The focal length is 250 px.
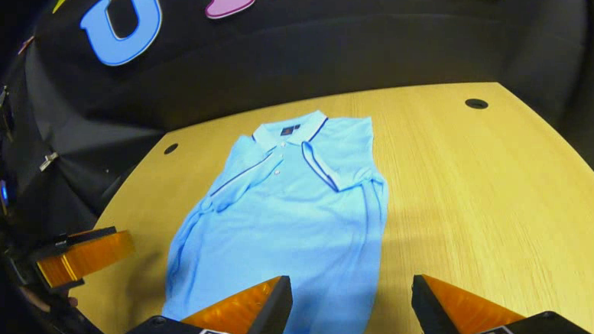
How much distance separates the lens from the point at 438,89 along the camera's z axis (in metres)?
0.522

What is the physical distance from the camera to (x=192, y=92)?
645 mm

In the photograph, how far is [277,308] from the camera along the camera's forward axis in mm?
112

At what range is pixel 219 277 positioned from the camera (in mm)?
285

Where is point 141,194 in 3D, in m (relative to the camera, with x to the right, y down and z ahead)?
(-0.415, 0.075, 0.547)

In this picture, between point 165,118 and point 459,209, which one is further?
point 165,118

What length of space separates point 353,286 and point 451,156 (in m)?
0.266

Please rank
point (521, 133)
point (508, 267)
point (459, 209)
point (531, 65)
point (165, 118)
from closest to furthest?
point (508, 267), point (459, 209), point (521, 133), point (531, 65), point (165, 118)

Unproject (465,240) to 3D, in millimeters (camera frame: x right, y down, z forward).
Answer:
(183, 94, 212)

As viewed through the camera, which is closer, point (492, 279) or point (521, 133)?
point (492, 279)

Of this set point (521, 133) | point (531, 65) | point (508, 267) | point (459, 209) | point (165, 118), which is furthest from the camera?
point (165, 118)

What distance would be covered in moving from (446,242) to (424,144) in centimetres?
21.0

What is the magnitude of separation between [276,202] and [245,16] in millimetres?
447

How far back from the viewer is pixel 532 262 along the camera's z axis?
150mm

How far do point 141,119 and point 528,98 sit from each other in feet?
4.057

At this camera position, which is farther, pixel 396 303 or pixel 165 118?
pixel 165 118

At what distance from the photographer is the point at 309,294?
0.230 m

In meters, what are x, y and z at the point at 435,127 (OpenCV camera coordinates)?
(0.253, -0.087, 0.396)

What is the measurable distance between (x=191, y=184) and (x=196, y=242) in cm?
18.4

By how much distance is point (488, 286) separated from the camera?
0.525 feet

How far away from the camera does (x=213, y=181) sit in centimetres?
47.2

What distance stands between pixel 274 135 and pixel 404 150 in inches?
11.20

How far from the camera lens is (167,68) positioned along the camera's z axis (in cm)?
56.0
